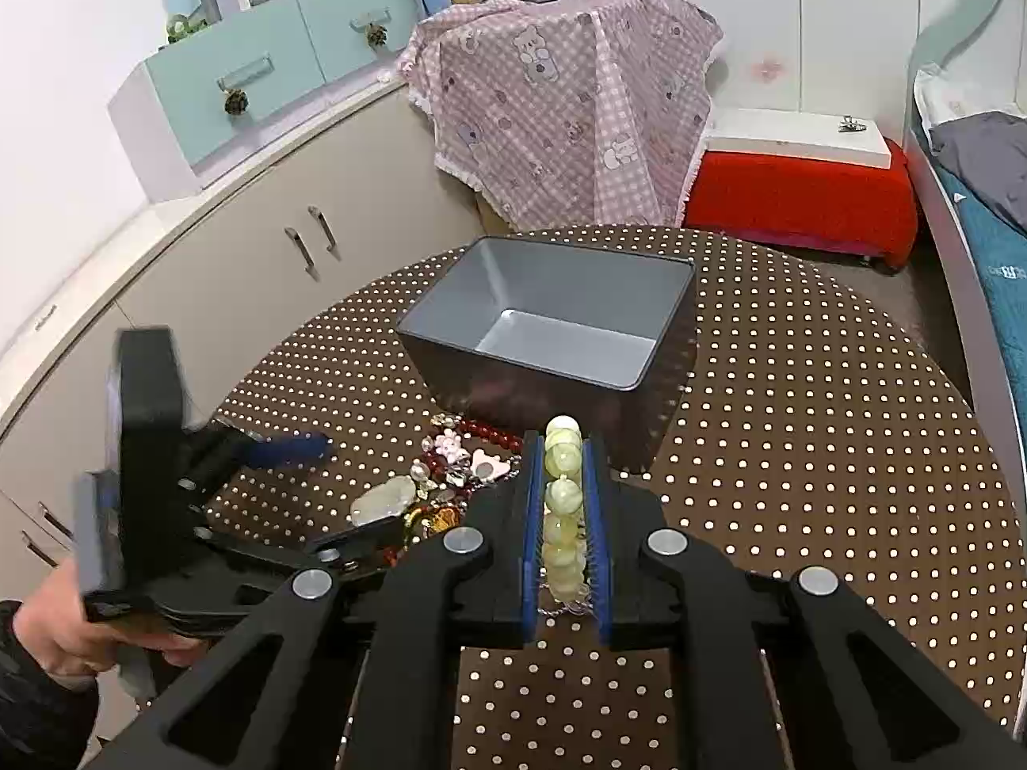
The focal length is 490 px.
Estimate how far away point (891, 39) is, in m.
1.041
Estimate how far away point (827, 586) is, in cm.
6.2
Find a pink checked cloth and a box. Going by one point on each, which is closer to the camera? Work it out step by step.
Pink checked cloth: pixel (571, 108), depth ≈ 93.5 cm
Box: pixel (532, 329), depth ≈ 32.7 cm
Compare the depths: 32.7 < 93.5
Closer: box
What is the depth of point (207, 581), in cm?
13.4
